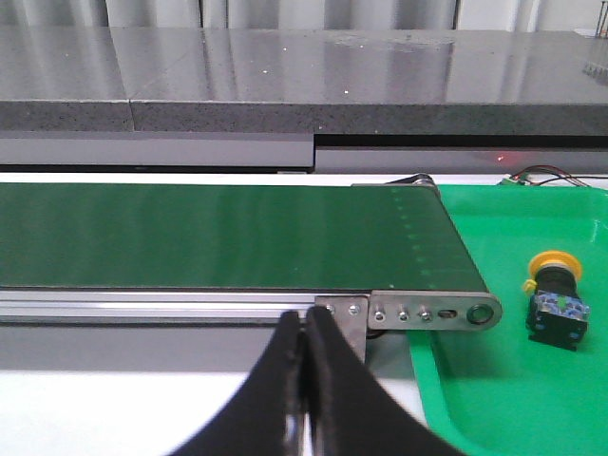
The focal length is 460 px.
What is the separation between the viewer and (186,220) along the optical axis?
1.203 feet

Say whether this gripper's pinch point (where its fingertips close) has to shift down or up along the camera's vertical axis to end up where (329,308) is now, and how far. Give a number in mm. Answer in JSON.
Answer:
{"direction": "down", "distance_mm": 24}

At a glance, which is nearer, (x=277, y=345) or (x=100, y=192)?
(x=277, y=345)

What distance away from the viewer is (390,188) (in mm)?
412

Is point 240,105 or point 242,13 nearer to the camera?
point 240,105

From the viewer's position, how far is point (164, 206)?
1.271ft

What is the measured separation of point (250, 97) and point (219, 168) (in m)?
0.103

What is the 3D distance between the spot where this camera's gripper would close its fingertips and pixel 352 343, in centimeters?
19.4

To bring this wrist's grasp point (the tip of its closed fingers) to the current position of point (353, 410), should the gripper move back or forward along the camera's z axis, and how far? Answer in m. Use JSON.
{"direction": "back", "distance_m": 0.046}

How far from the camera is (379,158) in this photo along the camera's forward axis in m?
0.601

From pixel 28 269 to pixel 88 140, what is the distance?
0.324 meters

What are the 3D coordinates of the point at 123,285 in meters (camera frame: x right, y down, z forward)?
(-0.117, 0.043, 0.297)

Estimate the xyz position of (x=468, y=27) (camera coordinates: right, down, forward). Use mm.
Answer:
(377, -447, 1096)

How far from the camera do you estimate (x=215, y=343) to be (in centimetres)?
35.3

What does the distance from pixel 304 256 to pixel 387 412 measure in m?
0.252

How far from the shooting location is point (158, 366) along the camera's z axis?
333mm

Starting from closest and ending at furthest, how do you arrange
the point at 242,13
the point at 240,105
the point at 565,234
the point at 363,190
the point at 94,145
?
the point at 363,190, the point at 565,234, the point at 240,105, the point at 94,145, the point at 242,13

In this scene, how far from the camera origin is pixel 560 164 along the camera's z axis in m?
0.594

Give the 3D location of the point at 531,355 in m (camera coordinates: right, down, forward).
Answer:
(0.156, 0.096, 0.326)

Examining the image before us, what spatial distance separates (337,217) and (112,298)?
173 mm

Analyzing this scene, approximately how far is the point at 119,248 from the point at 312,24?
939 millimetres

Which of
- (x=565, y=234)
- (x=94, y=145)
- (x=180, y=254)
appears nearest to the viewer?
(x=180, y=254)

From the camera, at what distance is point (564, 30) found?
108.4cm

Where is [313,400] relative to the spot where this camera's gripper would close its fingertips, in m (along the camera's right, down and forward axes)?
(0.001, 0.004, -0.026)

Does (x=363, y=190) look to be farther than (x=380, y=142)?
No

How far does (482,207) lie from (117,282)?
0.367 meters

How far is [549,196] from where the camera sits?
48.7 centimetres
